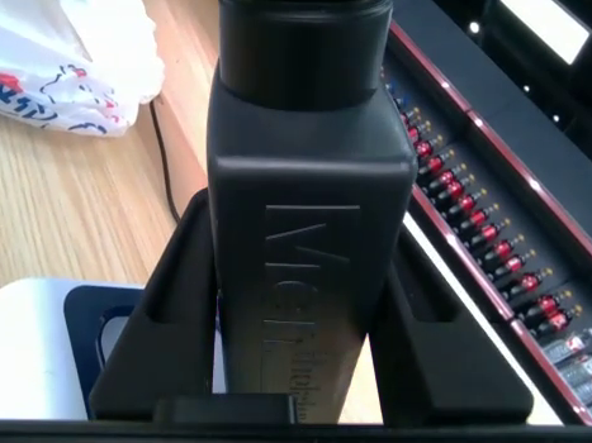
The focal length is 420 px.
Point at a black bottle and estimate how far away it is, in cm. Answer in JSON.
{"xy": [313, 160], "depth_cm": 6.8}
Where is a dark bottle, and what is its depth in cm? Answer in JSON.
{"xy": [525, 285], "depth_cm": 161.8}
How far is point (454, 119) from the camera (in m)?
1.839
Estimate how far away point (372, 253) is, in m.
0.078
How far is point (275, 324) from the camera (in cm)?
9.3
